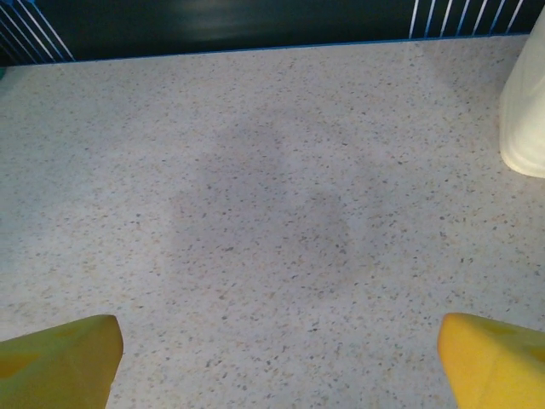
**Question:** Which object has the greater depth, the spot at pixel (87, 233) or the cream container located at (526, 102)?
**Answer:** the spot at pixel (87, 233)

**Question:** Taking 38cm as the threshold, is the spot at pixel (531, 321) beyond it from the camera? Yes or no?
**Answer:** no

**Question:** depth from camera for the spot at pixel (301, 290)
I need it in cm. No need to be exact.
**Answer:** 28cm

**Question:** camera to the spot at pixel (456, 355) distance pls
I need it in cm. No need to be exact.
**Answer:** 9cm

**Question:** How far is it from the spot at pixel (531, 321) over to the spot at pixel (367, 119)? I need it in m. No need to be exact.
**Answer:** 0.23m

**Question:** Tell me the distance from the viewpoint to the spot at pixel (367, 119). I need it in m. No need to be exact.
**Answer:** 0.35m

